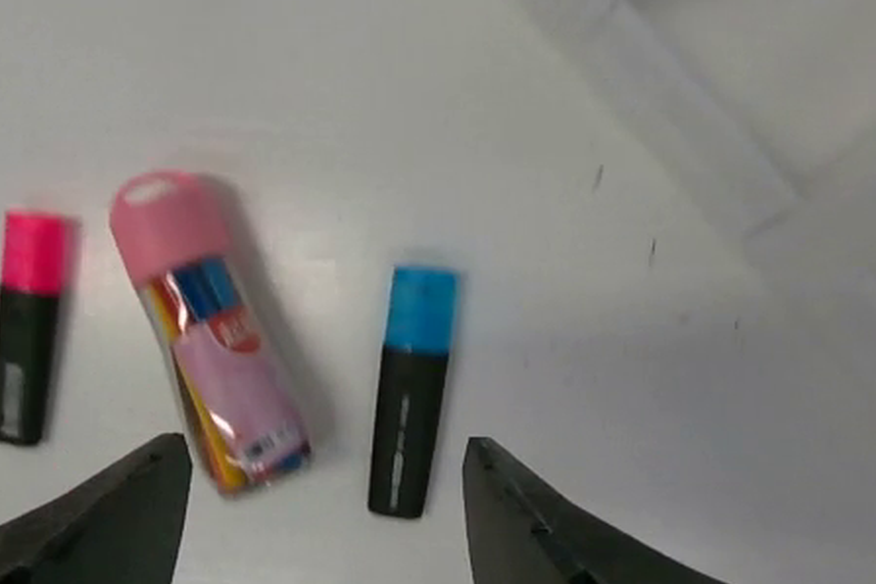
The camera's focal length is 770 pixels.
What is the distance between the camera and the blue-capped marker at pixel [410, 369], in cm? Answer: The depth is 30.7 cm.
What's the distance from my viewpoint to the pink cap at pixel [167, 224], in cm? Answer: 29.4 cm.
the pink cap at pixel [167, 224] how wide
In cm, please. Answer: Roughly 4.2 cm.
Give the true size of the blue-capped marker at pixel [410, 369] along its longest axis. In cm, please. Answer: I'd put the blue-capped marker at pixel [410, 369] at 10.3 cm.
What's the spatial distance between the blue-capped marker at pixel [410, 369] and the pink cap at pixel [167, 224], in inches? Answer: Around 4.3 in.
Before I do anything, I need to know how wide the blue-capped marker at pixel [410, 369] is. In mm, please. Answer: I'd estimate 25 mm.
